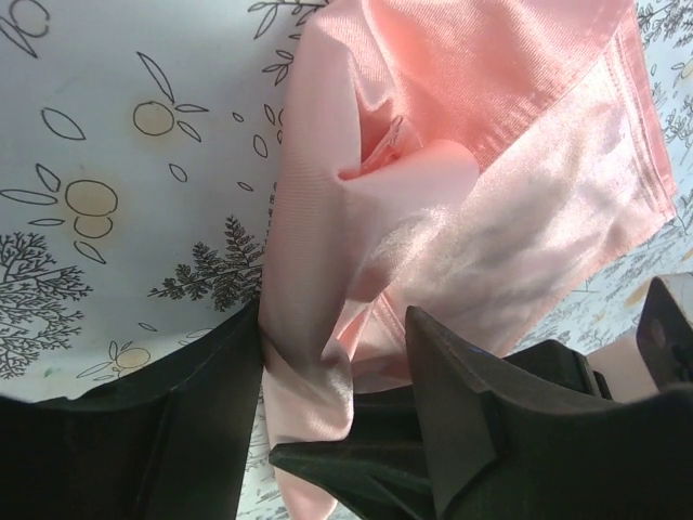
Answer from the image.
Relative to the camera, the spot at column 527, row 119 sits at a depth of 137 millimetres.
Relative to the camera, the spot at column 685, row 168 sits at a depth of 250 millimetres.
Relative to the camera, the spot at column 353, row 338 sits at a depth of 155 millimetres.
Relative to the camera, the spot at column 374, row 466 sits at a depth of 162 millimetres.
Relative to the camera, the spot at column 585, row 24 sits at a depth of 129 millimetres.
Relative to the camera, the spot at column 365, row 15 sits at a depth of 99 millimetres.
